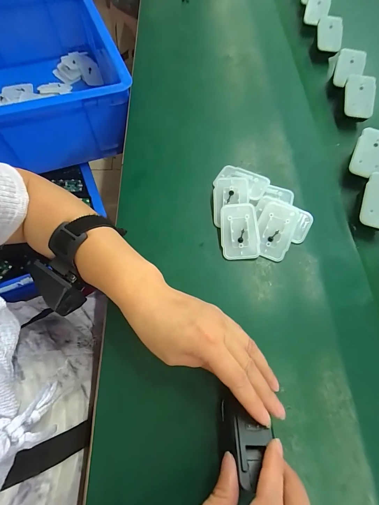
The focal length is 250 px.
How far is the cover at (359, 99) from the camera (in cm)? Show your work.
Opposite edges: (360, 75), (360, 119)
Actual size ≈ 6.6 cm
Apparent size = 119 − 75 = 44 px
Distance = focal length × actual size ÷ apparent size = 250 × 6.6 ÷ 44 = 37.5 cm
